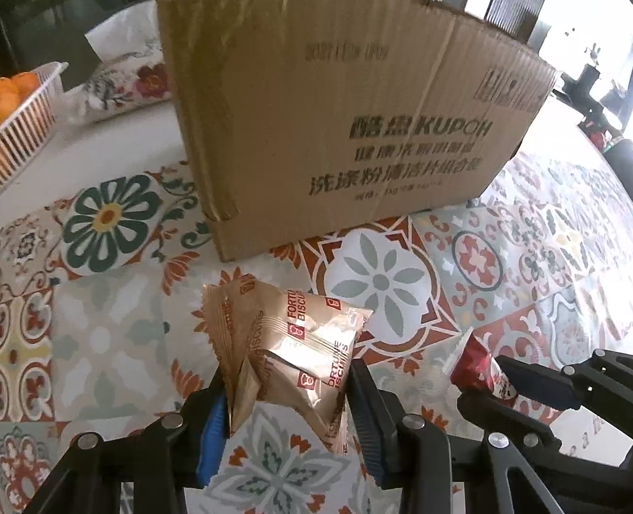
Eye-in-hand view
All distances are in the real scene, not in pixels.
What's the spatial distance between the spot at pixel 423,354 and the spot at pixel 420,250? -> roughly 7.7 centimeters
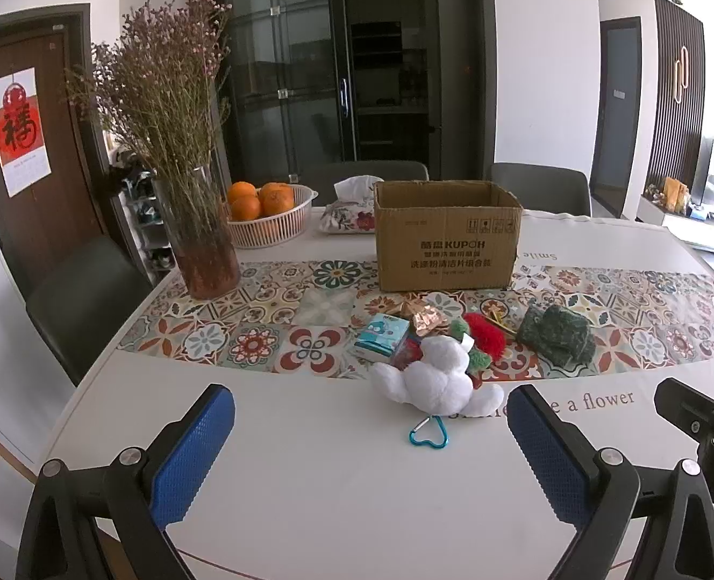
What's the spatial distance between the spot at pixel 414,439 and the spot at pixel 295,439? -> roughly 13.6 centimeters
